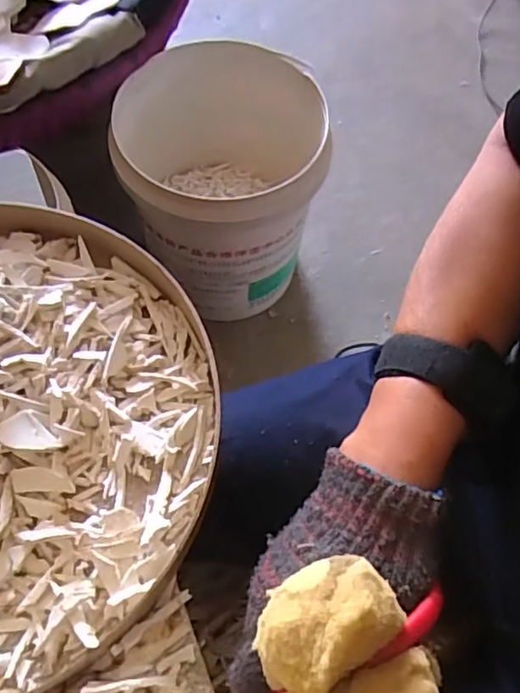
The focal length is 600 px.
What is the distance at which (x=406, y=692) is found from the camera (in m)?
0.233

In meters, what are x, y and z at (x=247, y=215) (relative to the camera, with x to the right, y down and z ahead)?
(-0.016, -0.164, 0.735)

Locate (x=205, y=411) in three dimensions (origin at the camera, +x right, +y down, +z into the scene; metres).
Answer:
(-0.035, 0.041, 0.381)

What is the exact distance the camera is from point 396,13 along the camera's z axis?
127.8 centimetres

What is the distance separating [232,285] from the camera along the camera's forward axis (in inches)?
35.70

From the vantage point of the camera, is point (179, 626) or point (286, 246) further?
point (286, 246)

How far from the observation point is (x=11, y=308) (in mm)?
384

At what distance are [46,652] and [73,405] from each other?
0.134m

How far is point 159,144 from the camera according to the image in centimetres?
92.7

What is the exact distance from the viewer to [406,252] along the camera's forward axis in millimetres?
1077

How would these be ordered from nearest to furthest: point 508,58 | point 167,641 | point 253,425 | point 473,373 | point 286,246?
point 473,373
point 167,641
point 253,425
point 286,246
point 508,58

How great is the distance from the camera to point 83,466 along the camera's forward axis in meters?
0.363

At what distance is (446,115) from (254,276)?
63.0 centimetres

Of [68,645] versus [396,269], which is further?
[396,269]

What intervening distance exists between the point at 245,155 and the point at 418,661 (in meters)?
0.869

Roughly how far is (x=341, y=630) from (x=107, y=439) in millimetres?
197

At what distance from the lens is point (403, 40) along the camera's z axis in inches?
49.54

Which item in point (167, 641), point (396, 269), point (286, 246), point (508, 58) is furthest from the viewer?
point (508, 58)

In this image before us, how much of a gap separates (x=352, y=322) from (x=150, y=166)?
42.8 cm

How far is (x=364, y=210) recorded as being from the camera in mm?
1127

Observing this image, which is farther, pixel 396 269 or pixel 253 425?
pixel 396 269

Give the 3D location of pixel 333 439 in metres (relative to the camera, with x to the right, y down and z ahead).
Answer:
(0.051, 0.063, 0.413)

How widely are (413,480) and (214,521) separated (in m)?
0.188
